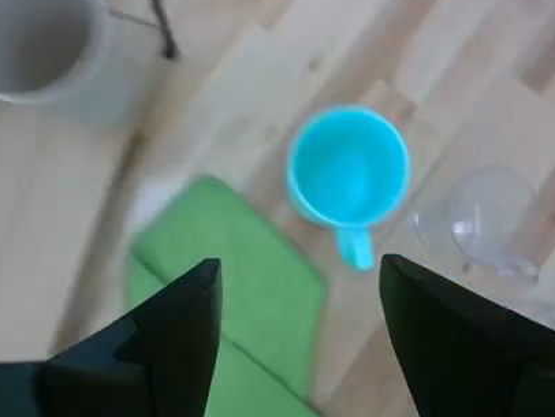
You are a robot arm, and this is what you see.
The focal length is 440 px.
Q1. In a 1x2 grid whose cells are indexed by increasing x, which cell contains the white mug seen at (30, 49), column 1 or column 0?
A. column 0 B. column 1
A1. A

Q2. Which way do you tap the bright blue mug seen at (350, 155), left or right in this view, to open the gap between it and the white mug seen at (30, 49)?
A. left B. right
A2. B

